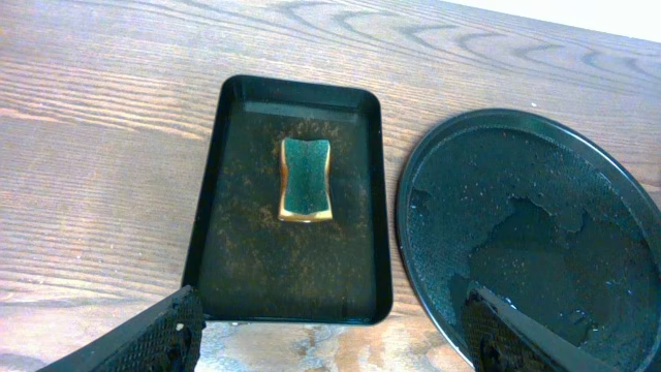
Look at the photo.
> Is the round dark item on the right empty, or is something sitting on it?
The visible part of the round dark item looks empty.
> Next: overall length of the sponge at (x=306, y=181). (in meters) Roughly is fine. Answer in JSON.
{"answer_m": 0.09}
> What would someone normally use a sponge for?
Scrubbing and cleaning dishes or surfaces.
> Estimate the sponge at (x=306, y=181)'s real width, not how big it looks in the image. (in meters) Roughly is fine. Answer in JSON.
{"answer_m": 0.05}
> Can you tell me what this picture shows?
A sponge with a green top lies in a black rectangular tray beside a large round dark item on a wood-grain surface, with dark gripper fingers at the bottom edge.
